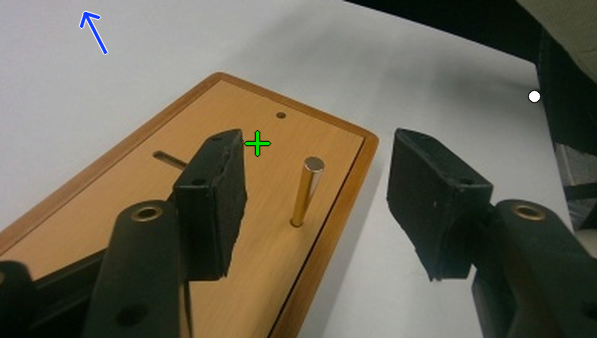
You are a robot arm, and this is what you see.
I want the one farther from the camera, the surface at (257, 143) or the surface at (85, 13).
the surface at (85, 13)

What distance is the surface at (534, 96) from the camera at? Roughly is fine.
approximately 14 in

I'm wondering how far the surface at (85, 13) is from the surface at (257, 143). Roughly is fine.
approximately 9 in

